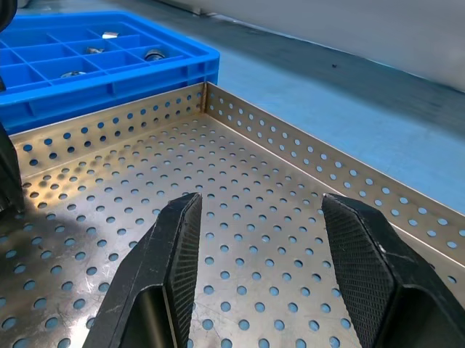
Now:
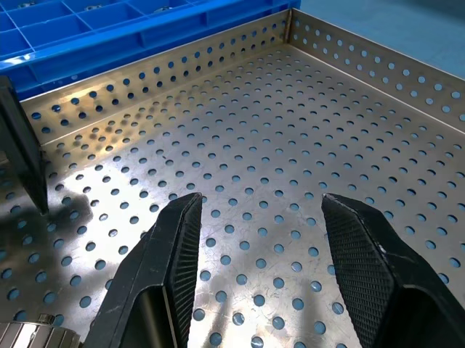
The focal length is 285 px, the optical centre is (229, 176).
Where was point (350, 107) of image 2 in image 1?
[260, 181]
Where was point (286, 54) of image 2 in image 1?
[203, 123]
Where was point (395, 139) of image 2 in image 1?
[301, 216]
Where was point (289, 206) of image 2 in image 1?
hidden
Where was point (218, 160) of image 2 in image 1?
[107, 245]
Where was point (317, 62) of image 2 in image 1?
[231, 133]
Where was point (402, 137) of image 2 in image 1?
[307, 214]
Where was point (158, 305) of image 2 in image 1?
on the gripper
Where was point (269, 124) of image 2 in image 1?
hidden
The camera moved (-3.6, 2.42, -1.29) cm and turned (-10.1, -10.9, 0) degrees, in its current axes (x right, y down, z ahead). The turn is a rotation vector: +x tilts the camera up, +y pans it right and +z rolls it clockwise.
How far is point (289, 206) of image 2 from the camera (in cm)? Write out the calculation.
Match in image 1: hidden, so can't triangulate
Depth by eye ≈ 19.8 cm
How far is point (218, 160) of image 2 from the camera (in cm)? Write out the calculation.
Match in image 1: (107, 245)
Lens distortion: small
With the camera's turn undone = (107, 245) rotated by (10.1, 10.9, 0) degrees = (169, 191)
Disparity in x = 169 − 218 = -49 px
Pixels from centre = 169 − 229 = -60 px
Depth = (focal length × move right − pixels from centre × move ahead) / disparity = (285 × (-3.6) − (-60) × (-1.29)) / (-49) = (-1026 − 77.4) / (-49) = -1103.4 / (-49) = 22.5 cm
